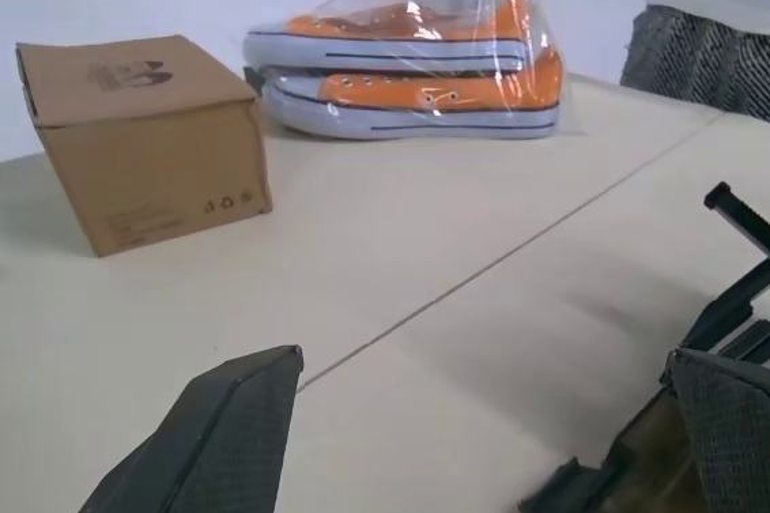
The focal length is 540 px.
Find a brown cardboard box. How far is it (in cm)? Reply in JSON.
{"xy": [143, 132], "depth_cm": 31.7}
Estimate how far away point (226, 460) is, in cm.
6.9
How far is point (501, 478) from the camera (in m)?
0.215
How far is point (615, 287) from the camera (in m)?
0.323
